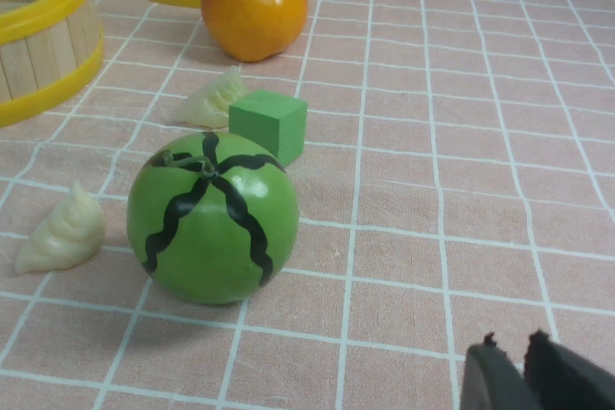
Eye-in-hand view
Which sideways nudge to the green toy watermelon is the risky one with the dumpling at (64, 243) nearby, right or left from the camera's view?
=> left
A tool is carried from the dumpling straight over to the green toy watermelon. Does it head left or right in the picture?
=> right
